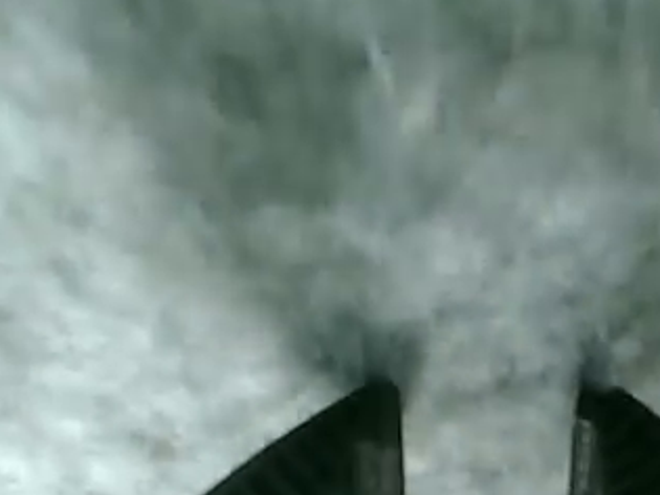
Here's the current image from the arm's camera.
Q1. Looking at this photo, is pixel [420, 330] farther from the camera than pixel [32, 22]?
A) Yes B) No
A1. A) Yes

Q2. Looking at this photo, is pixel [286, 158] farther from the camera than pixel [388, 462]?
A) Yes B) No
A2. B) No

Q3. Looking at this photo, is pixel [562, 443] farther from the camera than pixel [24, 235]?
A) No B) Yes
A3. B) Yes

Q4. How far off is pixel [453, 183] from whoever took this picture?
A) 59 mm B) 229 mm C) 93 mm D) 146 mm
A4. C) 93 mm

